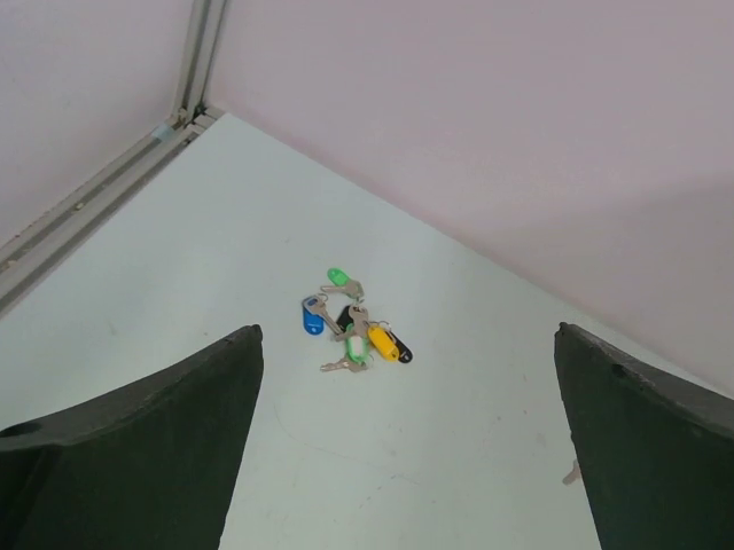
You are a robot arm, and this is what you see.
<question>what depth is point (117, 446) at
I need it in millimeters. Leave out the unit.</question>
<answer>80</answer>
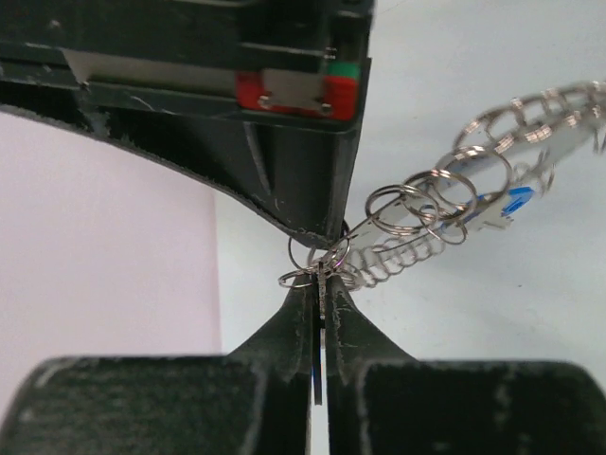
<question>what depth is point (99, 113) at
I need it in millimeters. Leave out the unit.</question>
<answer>96</answer>
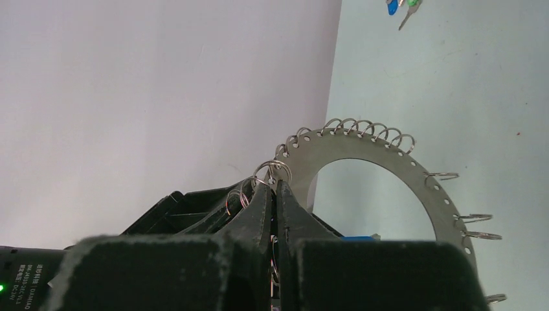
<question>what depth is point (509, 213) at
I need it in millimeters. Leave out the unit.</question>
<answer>265</answer>
